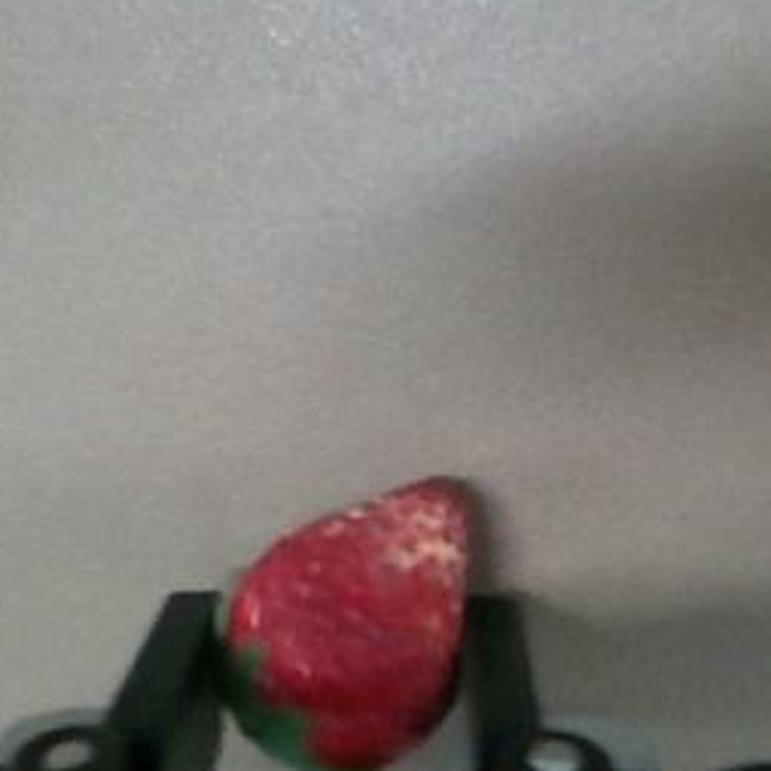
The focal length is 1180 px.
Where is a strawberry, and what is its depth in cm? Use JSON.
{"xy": [345, 620], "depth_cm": 13.9}
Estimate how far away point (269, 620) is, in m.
0.139
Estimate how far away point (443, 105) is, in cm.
14.8
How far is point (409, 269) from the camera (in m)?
0.152
